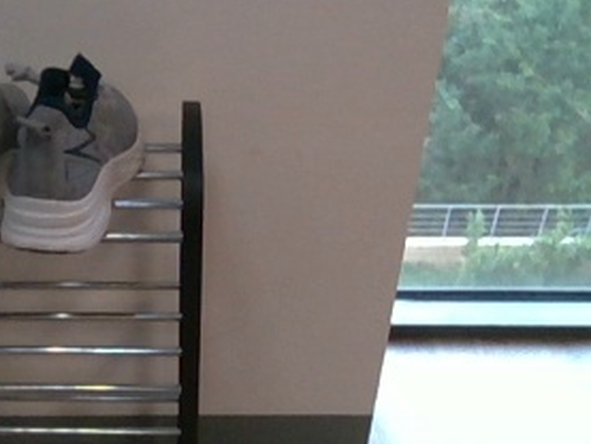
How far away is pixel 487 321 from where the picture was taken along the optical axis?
4.622 ft

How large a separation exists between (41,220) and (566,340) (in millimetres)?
1100

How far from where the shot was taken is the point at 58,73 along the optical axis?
2.110ft

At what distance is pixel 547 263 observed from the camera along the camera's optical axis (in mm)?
1408

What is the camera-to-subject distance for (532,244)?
1.384 meters

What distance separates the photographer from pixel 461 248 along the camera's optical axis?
1368 millimetres

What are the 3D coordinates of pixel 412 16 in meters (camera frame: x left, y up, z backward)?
(-0.102, 0.186, -0.825)

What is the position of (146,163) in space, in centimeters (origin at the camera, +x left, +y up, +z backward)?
(14.9, 5.8, -84.2)

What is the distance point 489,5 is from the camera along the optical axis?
3.841ft

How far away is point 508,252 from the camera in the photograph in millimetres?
1385

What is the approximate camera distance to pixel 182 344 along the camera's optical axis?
0.756 meters

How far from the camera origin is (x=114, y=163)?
68.2cm

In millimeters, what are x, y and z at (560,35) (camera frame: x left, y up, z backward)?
(-335, 239, -1208)
